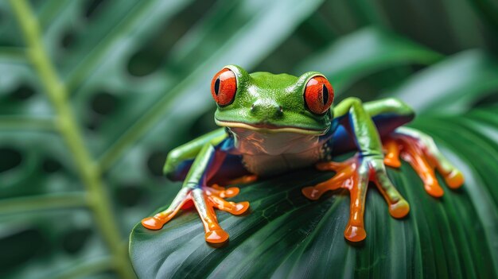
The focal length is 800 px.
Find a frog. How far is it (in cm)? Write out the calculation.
Position in the image: (297, 144)
Edge pixels: (170, 151), (435, 144)
Size in pixels = sqrt((435 - 170)^2 + (151 - 144)^2) = 265 px
Physical size ≈ 4.5 cm
Depth = focal length * physical size / size in pixels = 800 * 4.5 / 265 = 13.6 cm
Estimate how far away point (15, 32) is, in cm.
19.2
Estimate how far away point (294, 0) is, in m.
0.194
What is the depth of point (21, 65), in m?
0.194
